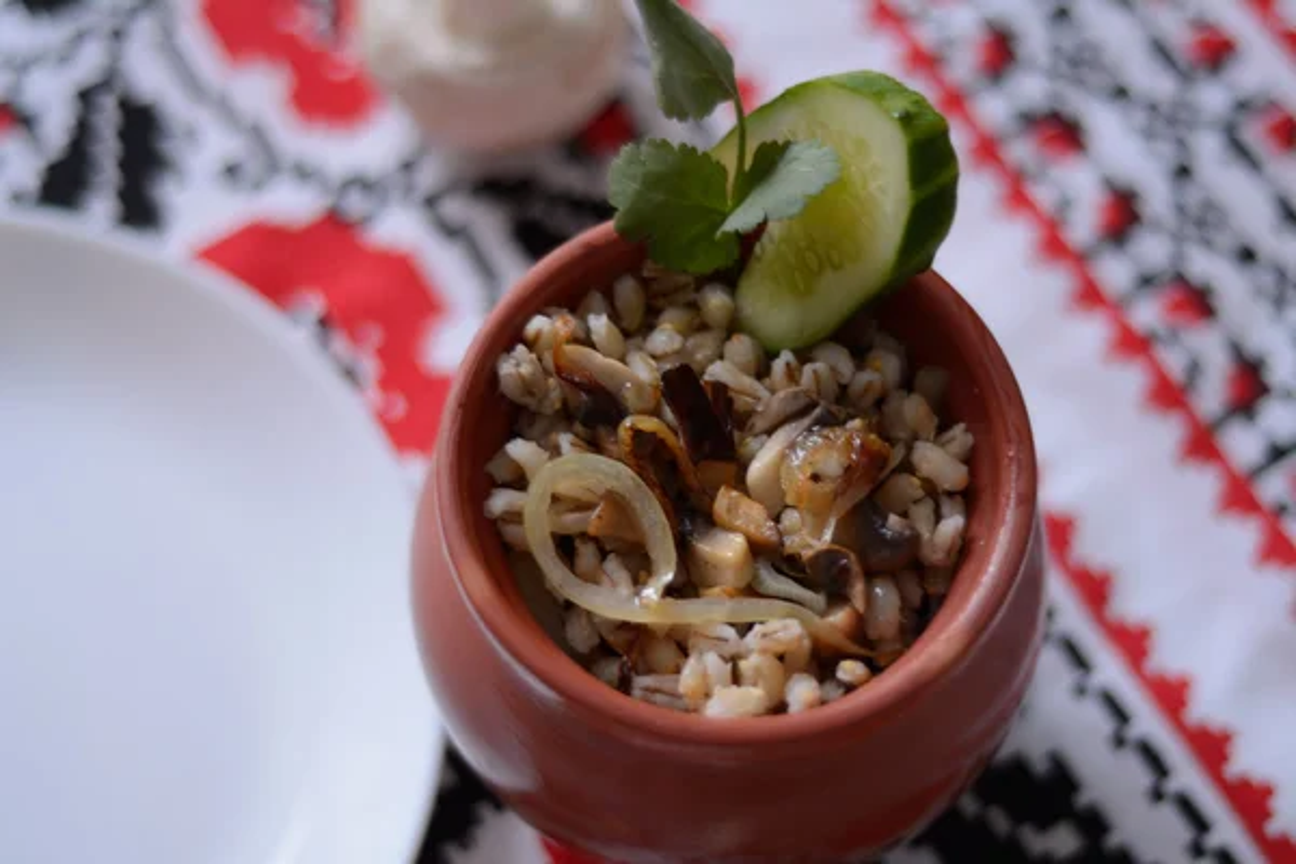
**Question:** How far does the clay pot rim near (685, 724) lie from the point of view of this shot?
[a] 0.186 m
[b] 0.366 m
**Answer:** b

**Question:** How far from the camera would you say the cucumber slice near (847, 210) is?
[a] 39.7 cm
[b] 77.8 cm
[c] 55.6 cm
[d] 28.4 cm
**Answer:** a

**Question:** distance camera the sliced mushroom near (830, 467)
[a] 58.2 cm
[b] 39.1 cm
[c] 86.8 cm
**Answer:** b

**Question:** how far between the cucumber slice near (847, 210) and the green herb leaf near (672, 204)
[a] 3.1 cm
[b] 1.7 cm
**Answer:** a

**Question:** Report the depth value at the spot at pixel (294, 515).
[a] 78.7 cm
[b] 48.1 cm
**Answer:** b

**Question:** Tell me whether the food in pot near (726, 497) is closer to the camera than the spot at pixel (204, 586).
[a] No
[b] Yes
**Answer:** b

